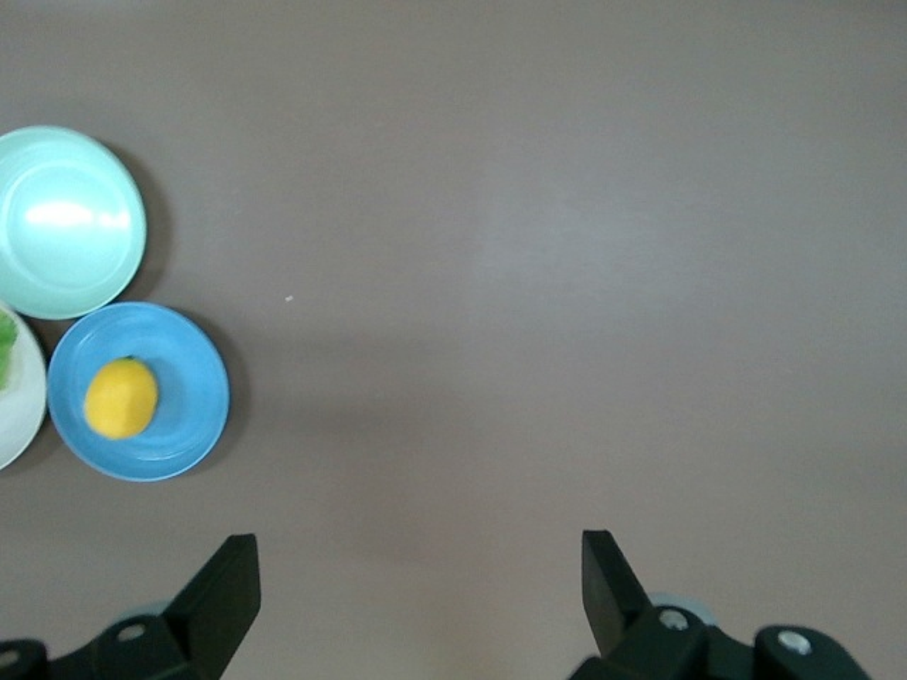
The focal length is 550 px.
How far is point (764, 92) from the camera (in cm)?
57.2
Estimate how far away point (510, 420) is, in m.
0.61
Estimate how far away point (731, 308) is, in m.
0.60
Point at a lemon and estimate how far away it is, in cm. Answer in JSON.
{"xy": [121, 397], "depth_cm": 55.5}
